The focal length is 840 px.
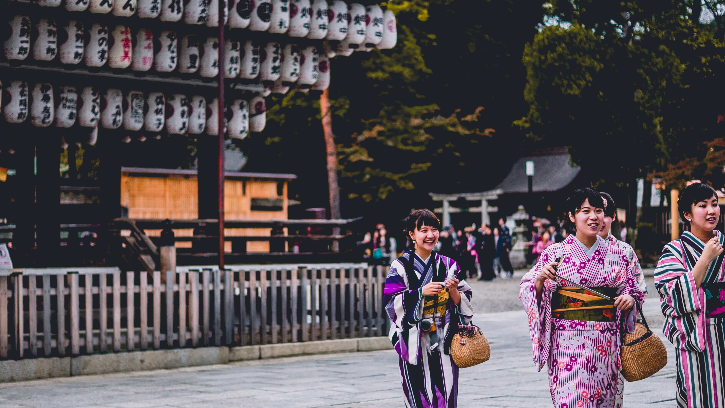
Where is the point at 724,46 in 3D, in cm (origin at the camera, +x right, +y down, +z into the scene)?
(918, -400, 2125)

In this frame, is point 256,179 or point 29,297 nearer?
point 29,297

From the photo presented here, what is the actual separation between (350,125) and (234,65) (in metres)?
18.1

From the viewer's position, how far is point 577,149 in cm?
2570

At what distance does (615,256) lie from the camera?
4578 millimetres

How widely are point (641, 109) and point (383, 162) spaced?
9.15 meters

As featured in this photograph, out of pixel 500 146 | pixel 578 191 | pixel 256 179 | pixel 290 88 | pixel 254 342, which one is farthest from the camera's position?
pixel 500 146

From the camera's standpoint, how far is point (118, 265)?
37.5 feet

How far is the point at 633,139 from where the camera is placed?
24.2 meters

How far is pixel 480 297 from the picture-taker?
62.4 ft

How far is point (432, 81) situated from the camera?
1242 inches

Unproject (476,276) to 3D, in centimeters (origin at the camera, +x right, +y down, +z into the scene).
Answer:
(360, 230, 2647)

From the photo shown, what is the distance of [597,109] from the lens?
24328 mm

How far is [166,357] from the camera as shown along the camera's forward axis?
938cm

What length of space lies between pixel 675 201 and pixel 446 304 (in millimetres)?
32753

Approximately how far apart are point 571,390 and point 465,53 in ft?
93.0

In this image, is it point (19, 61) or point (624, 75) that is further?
point (624, 75)

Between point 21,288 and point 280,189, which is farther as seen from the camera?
point 280,189

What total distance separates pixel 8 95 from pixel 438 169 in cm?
2277

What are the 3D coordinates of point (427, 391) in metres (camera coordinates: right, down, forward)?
(0.37, 1.06, 4.73)

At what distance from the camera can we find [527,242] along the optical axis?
30.5 metres

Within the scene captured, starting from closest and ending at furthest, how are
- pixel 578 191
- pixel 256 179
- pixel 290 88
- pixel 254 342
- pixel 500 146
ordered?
pixel 578 191
pixel 254 342
pixel 290 88
pixel 256 179
pixel 500 146

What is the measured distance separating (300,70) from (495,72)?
20.9 m
